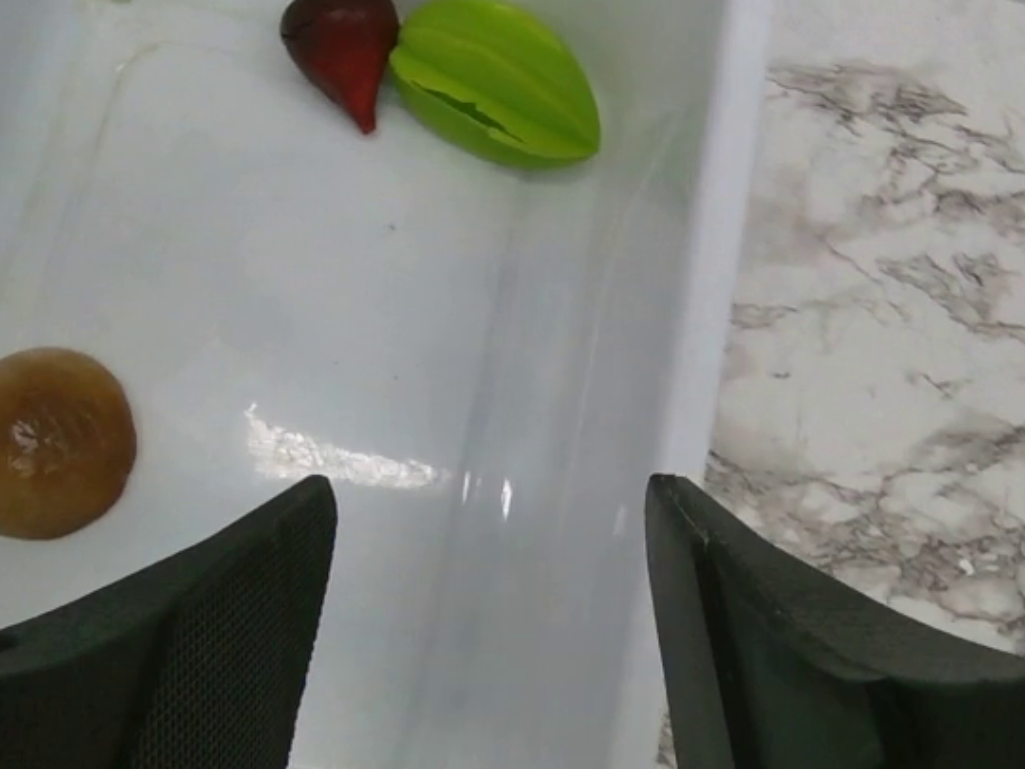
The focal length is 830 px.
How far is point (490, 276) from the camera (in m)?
0.380
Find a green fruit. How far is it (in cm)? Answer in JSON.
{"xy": [500, 80], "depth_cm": 34.7}
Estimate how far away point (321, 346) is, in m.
0.367
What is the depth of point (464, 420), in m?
0.368
